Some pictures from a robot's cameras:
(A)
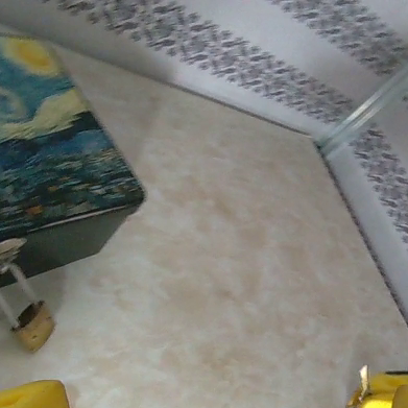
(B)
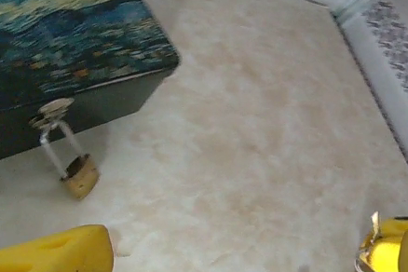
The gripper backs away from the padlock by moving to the right.
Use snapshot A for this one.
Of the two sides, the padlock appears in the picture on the left.
